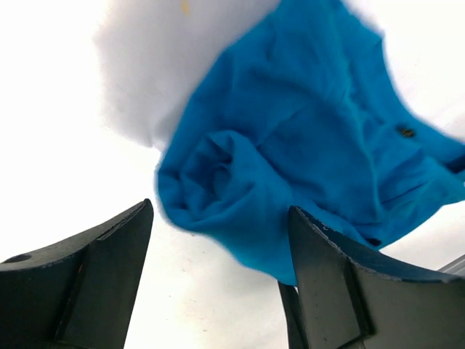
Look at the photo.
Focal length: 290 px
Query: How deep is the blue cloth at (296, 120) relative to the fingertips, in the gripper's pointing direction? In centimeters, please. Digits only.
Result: 5.5
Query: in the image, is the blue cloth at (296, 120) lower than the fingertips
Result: no
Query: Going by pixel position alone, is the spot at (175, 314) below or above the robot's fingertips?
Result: below
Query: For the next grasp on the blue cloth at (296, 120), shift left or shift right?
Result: right
